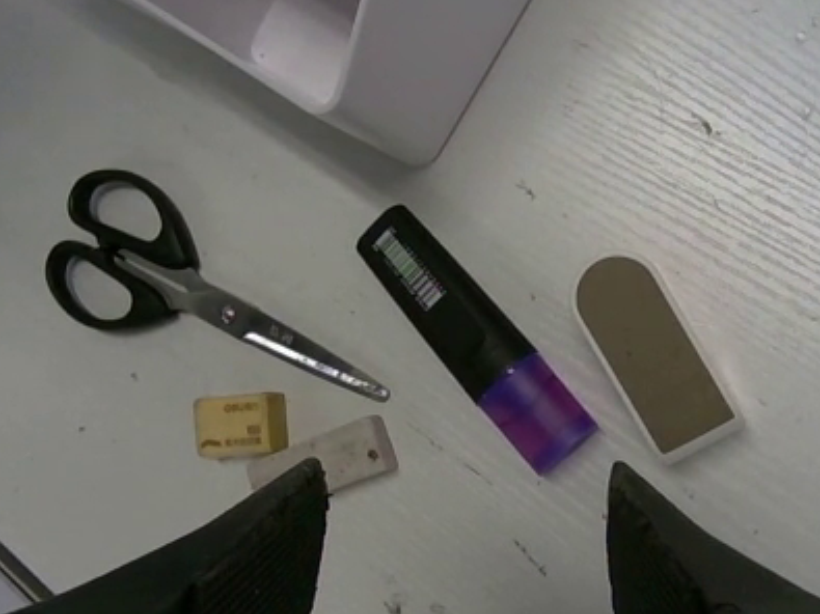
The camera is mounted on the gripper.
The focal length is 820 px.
Q1. What's the span of the purple marker at [474, 339] along its longest direction in mm?
A1. close to 105 mm

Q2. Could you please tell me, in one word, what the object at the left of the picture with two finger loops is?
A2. Scissors

Q3. Please work out how wide the purple marker at [474, 339] is. (Unit: mm)
A3. The purple marker at [474, 339]: about 26 mm.

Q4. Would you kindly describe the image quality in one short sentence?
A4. The image is somewhat soft and grainy, with dim, uneven lighting.

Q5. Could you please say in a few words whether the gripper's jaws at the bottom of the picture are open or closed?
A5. Open, with a gap between

